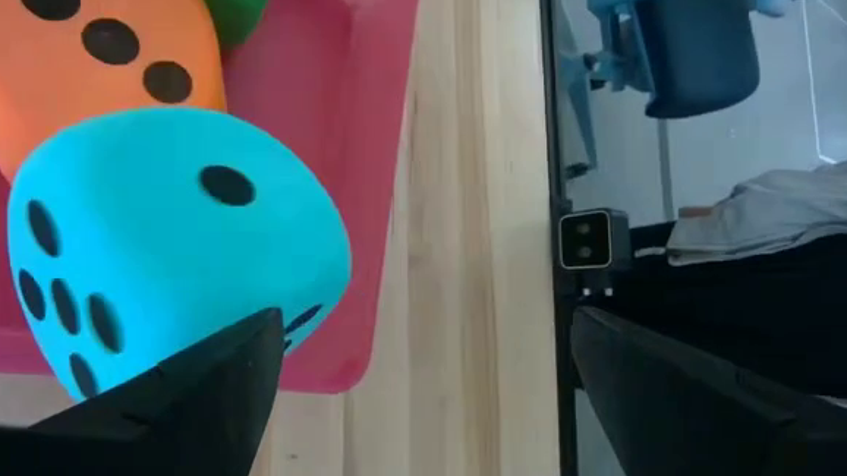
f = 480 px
What is the projected distance from the fingertips to the orange die along the approach direction? In millimeters, please. Tell me briefly.
=> Roughly 79 mm ahead of the tips.
Q: in the end effector's frame, how should the end effector translate to align with the orange die? In millimeters, please. Tell me briefly.
=> 114 mm left and 64 mm up, roughly.
